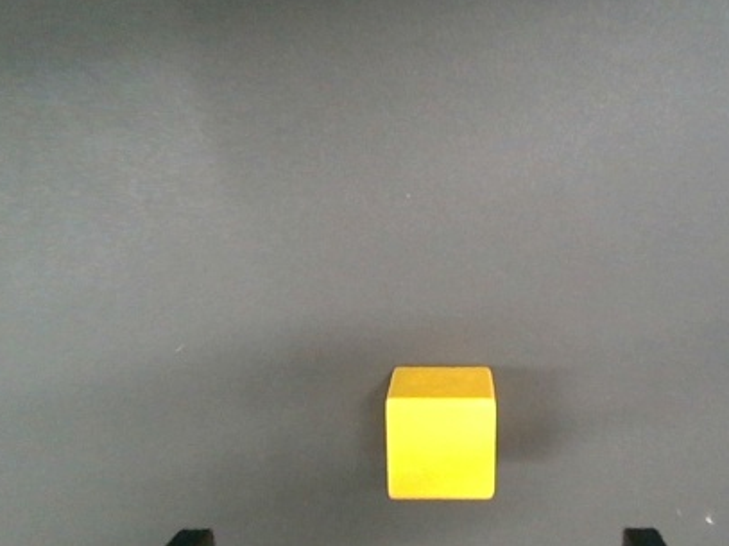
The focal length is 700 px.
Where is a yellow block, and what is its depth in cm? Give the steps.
Pixel: (439, 405)
Opposite edges: (440, 367), (440, 498)
Size in pixels = 498 − 367 = 131 px
Real size ≈ 6.4 cm
Distance = focal length × real size / size in pixels = 700 × 6.4 / 131 = 34.2 cm
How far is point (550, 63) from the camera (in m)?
0.33
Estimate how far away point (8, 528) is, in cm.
38.0
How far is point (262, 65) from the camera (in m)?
0.33
